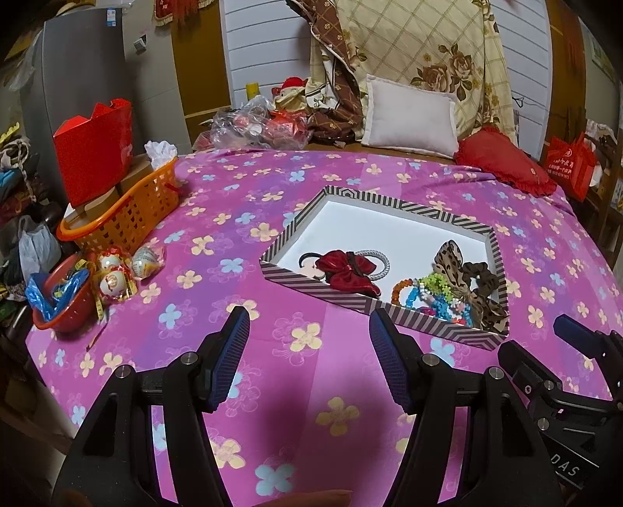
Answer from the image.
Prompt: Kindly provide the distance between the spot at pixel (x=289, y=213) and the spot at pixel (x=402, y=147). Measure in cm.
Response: 64.4

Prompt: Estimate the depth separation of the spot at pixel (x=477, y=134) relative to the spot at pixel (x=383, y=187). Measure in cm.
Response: 22.5

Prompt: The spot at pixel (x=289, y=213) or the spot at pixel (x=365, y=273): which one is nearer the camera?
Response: spot at pixel (x=365, y=273)

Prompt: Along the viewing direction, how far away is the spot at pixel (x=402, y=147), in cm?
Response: 80.7

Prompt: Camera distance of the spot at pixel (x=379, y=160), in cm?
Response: 62.4

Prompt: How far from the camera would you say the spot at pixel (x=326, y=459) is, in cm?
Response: 16.0

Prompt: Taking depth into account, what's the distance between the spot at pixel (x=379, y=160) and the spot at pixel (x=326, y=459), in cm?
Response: 67.5

